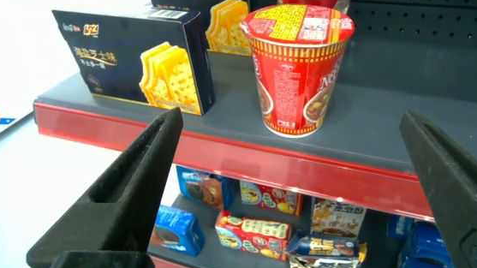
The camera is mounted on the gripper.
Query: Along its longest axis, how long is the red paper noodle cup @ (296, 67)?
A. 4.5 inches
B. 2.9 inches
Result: A. 4.5 inches
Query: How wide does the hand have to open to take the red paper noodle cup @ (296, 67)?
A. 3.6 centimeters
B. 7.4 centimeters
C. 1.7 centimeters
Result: B. 7.4 centimeters
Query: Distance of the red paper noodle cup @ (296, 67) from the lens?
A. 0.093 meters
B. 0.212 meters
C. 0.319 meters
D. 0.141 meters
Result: B. 0.212 meters
